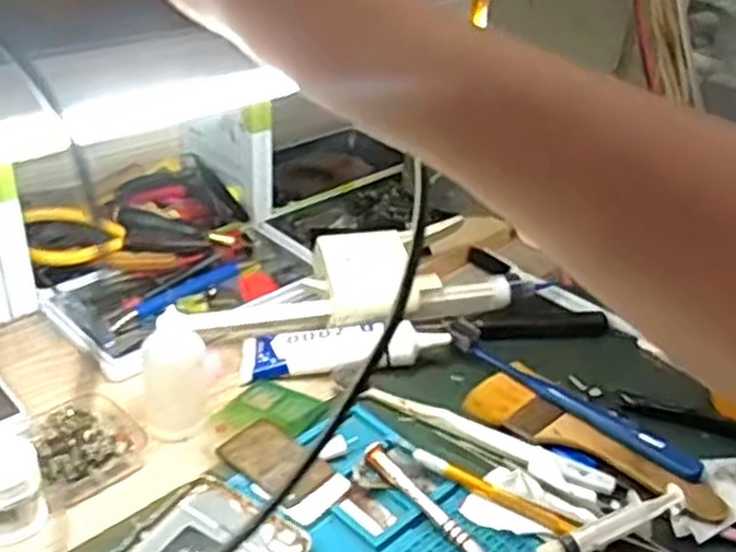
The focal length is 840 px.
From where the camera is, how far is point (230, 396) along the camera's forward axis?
21.17 inches

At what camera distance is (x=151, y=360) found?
0.48 m

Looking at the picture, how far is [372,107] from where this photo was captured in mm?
232

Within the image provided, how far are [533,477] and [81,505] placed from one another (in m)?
0.25

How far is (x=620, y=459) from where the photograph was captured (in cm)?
48.9

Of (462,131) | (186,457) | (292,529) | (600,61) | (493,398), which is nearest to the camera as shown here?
(462,131)

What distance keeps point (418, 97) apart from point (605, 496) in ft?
1.08

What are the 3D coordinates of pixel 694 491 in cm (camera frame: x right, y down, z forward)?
(18.9, 12.4, 47.0)

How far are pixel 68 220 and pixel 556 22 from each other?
0.43 m

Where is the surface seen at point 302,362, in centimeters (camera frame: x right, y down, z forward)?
(-4.2, 5.7, 54.7)

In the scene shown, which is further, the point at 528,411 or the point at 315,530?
the point at 528,411

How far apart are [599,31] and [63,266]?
45.8cm

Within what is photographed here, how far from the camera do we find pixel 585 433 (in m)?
0.51

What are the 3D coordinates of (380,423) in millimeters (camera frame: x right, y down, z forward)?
(8, 90, 510)

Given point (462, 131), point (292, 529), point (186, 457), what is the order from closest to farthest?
point (462, 131) < point (292, 529) < point (186, 457)

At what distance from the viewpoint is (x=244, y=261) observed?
0.67m

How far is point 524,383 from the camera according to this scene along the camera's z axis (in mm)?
548

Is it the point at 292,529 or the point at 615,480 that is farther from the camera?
the point at 615,480

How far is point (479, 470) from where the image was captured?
0.48 metres

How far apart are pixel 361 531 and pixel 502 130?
0.936 feet

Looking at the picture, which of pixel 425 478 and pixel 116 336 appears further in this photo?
pixel 116 336

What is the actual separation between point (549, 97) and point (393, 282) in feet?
1.20

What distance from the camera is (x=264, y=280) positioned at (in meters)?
0.64
